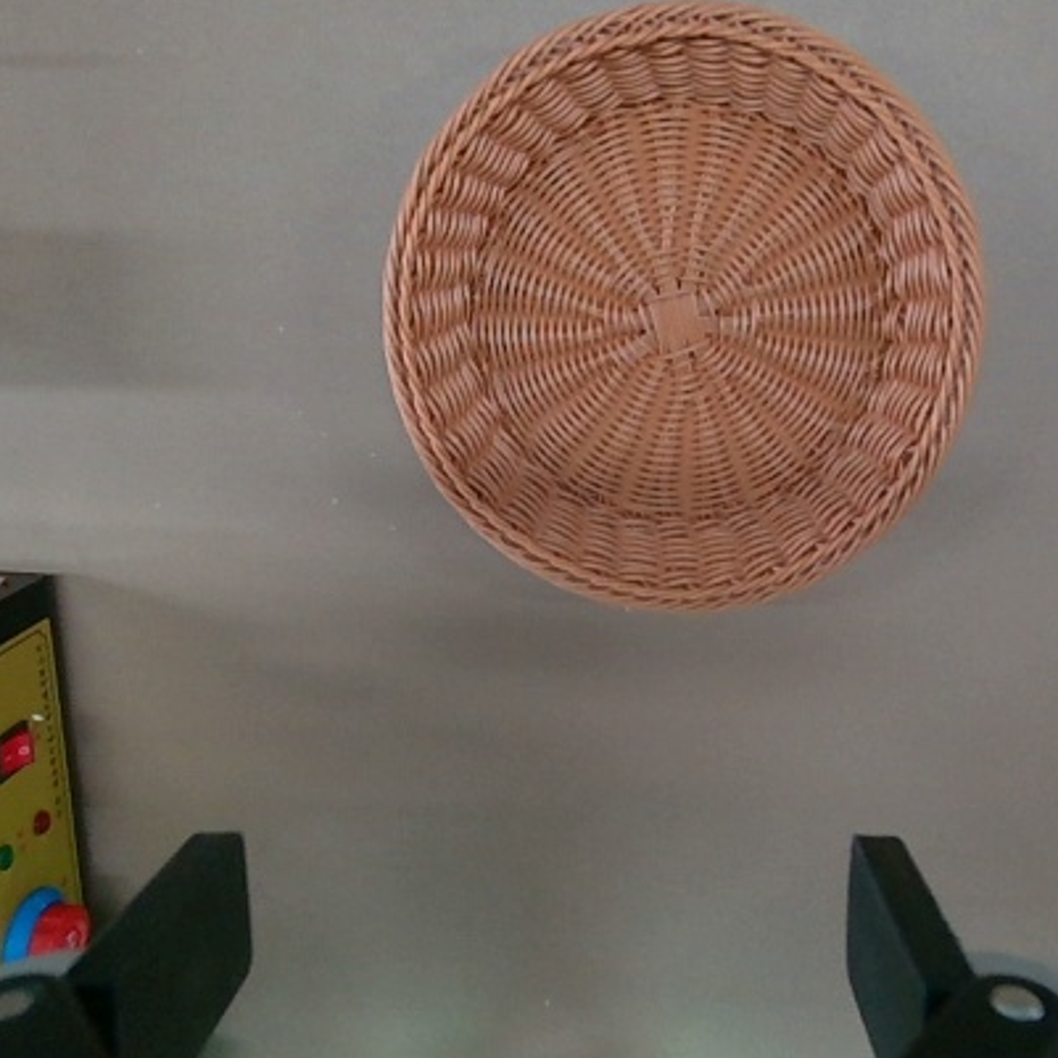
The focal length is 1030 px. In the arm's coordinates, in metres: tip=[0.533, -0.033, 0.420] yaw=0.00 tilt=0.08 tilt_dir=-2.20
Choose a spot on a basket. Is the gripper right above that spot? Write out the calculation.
Basket: at (687, 270)
Where the gripper would land: (639, 449)
Error right in the picture ≈ 0.026 m
Error up in the picture ≈ 0.095 m
Picture right, in the arm's axes = (cos(yaw), sin(yaw)) = (cos(0.00), sin(0.00)) = (1.000, 0.000)
Picture up, in the arm's axes = (-sin(yaw), cos(yaw)) = (0.000, 1.000)
Move = error right × picture right + error up × picture up = 0.026 × (1.000, 0.000) + 0.095 × (0.000, 1.000) = (0.026, 0.095) m
Target = tip + move = (0.533, -0.033) + (0.026, 0.095) = (0.559, 0.062) m
Length of the move = √(0.026² + 0.095²) = 0.098 m
Lined up (within 0.02 m)? 0.098 ≥ 0.02, so no
